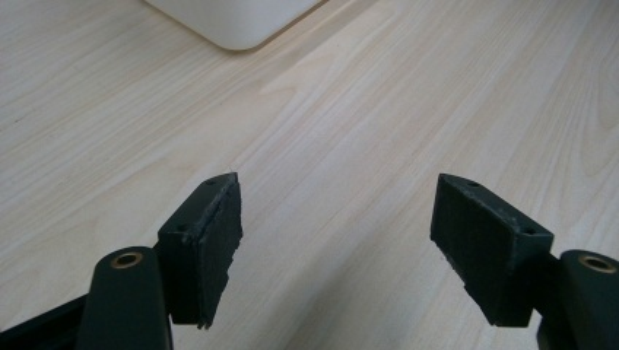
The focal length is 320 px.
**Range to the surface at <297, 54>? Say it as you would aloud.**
twenty-two centimetres

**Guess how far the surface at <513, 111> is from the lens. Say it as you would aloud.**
twenty centimetres

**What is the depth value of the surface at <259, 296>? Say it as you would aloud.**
fourteen centimetres

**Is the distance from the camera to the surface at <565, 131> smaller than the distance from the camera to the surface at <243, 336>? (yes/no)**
no

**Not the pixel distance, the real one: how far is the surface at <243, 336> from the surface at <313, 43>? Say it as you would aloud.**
nineteen centimetres

